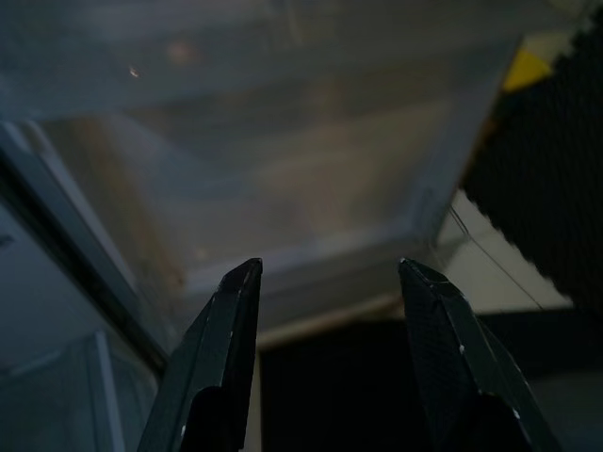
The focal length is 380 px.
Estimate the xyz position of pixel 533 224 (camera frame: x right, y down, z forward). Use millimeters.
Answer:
(590, -8, 941)

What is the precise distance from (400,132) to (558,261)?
69.6 centimetres

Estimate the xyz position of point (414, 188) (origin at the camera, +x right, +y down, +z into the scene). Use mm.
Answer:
(166, -56, 547)

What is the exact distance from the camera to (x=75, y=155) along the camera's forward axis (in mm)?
324

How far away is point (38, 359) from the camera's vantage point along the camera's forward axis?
0.501 m

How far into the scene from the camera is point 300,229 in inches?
20.73

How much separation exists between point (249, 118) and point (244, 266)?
29.7cm

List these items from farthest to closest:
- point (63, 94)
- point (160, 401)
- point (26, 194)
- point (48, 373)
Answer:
1. point (48, 373)
2. point (26, 194)
3. point (63, 94)
4. point (160, 401)

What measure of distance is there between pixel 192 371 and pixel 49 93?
0.708 ft

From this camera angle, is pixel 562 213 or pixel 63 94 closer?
pixel 63 94

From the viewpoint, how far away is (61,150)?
12.05 inches

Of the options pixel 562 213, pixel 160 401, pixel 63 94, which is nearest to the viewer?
pixel 160 401

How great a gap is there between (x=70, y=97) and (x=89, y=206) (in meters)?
0.150

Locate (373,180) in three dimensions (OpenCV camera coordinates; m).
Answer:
(0.097, -0.062, 0.498)

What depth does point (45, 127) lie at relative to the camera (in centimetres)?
28.7

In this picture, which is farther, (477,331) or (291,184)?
(291,184)

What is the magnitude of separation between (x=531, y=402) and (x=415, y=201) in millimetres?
523

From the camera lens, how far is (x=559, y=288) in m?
0.893

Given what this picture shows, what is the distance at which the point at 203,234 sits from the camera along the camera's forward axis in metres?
0.477

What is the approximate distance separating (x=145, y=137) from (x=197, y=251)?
0.183m

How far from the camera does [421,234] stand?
1.911 ft

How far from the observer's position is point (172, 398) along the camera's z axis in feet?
0.213

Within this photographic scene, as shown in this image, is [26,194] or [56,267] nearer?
[26,194]
